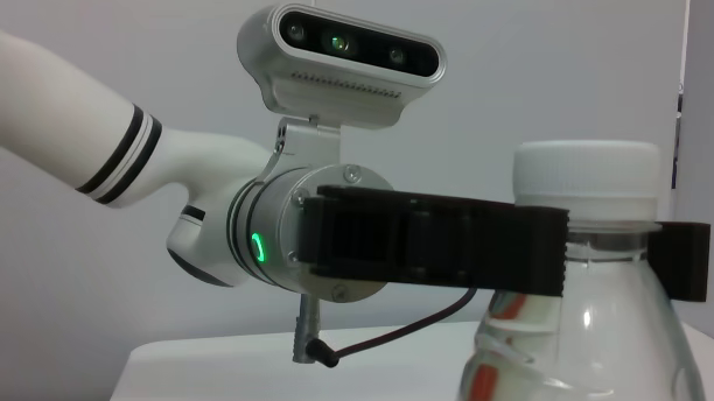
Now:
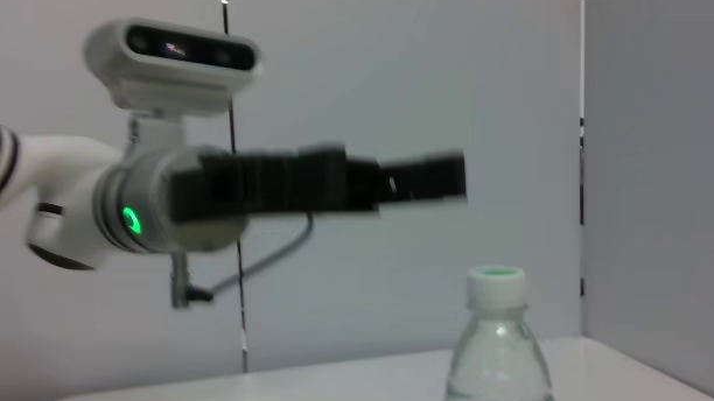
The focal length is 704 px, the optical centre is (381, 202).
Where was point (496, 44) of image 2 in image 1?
[592, 6]
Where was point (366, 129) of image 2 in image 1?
[449, 93]
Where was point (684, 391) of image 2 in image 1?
out of view
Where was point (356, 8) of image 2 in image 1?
out of view
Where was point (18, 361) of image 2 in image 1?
[106, 307]
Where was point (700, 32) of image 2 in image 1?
out of view
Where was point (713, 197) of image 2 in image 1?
out of view
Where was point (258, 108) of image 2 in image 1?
hidden
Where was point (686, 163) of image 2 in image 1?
out of view
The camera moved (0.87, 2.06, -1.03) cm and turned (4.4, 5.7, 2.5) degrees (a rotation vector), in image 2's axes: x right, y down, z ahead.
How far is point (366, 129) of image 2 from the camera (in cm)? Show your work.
Same point in image 1: (449, 93)
Lens distortion: small
Without the rotation = (449, 93) rotated by (-4.4, -5.7, -2.5) degrees = (375, 147)
Shift in y = 147 − 129 = 18 px
Pixels from centre = 147 − 202 = -55 px
Depth = (focal length × move down − pixels from centre × move ahead) ÷ shift = (704 × 2.06 − (-55) × (-1.03)) ÷ 18 = (1450.24 − 56.65) ÷ 18 = 1393.59 ÷ 18 = 77.4 cm
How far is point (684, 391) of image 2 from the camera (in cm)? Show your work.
Same point in image 1: out of view, so can't triangulate
Depth ≈ 67.3 cm
